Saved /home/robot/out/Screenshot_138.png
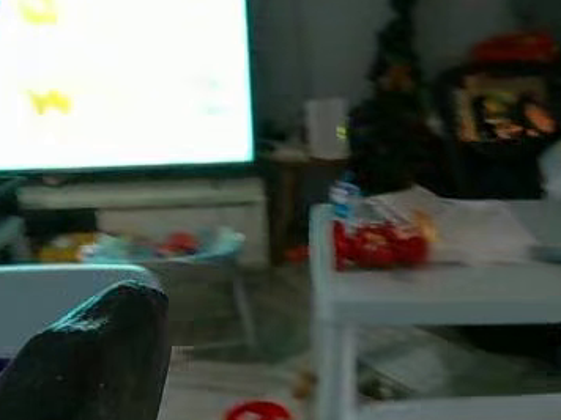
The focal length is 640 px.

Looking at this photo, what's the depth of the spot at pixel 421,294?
Depth: 101.0 cm.

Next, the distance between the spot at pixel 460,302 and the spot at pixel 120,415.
Best guess: 96.5 cm.

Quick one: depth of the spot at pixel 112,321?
Close to 8.2 cm.

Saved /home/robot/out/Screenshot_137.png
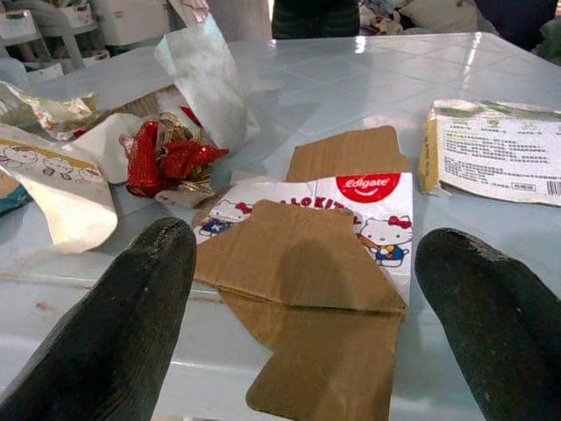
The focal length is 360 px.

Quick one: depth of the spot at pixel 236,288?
15.0 cm.

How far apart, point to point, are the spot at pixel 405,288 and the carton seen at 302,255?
Somewhere around 4.6 cm.

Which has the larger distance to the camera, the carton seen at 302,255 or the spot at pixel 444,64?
The spot at pixel 444,64 is the farther one.

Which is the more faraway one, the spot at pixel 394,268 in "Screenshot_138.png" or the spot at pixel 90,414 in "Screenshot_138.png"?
The spot at pixel 394,268 in "Screenshot_138.png" is deeper.

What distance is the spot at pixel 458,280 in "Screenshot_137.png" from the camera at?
Maybe 8.3 cm.

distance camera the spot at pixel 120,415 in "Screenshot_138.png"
7.8 cm, roughly.

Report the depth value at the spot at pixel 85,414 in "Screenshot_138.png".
I'd say 6.8 cm.

